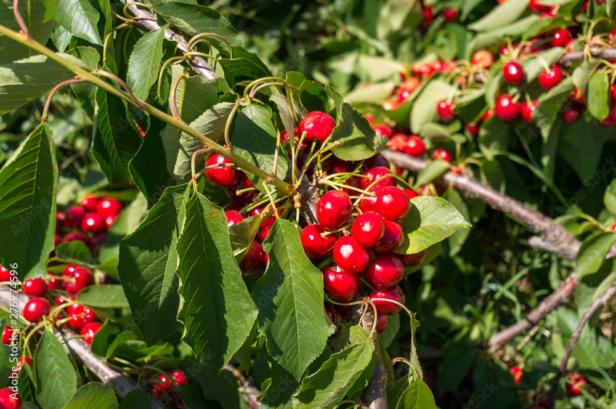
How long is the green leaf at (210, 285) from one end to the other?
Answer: Around 9.3 cm long.
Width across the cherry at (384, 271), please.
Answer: Just about 2.4 cm.
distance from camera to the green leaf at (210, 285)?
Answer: Looks like 28.1 cm.
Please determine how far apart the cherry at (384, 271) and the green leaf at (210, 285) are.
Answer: Somewhere around 9.9 cm.
